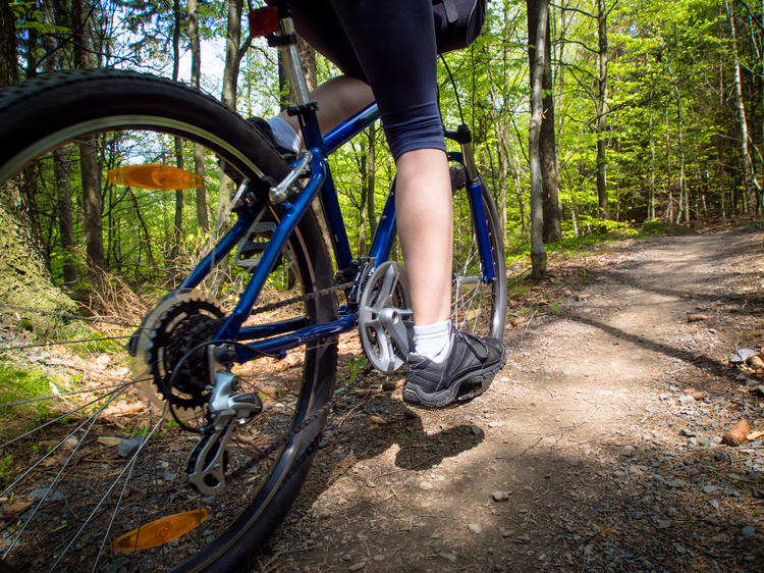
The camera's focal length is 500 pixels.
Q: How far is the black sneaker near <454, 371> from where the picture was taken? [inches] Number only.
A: 30.4
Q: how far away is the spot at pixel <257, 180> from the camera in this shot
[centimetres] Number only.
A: 71.4
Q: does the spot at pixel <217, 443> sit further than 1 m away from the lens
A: No
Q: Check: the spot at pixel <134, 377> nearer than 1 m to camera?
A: Yes
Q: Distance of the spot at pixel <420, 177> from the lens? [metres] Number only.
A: 0.732
